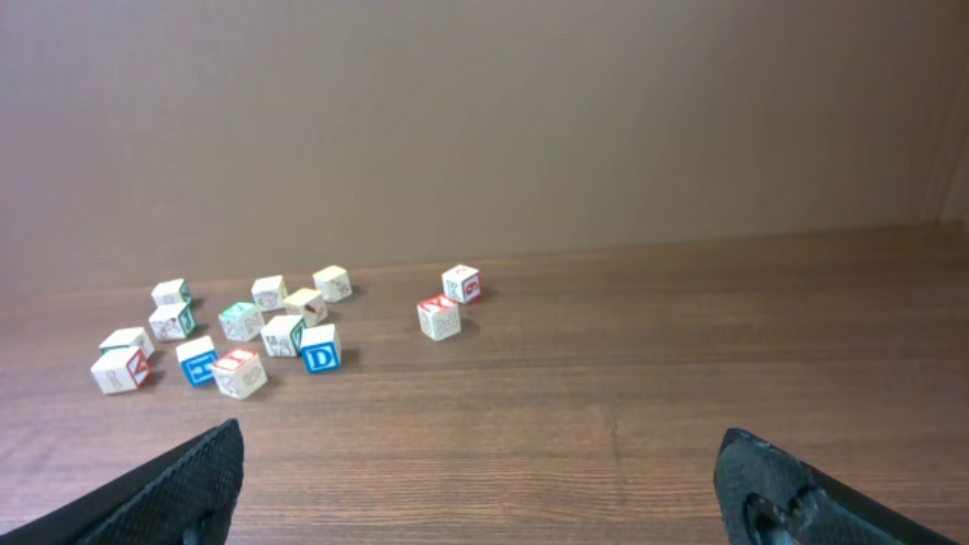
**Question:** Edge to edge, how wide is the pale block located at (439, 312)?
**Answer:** Around 1.5 inches

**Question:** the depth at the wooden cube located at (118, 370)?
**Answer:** Around 17.3 inches

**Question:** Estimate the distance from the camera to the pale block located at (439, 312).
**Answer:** Around 18.3 inches

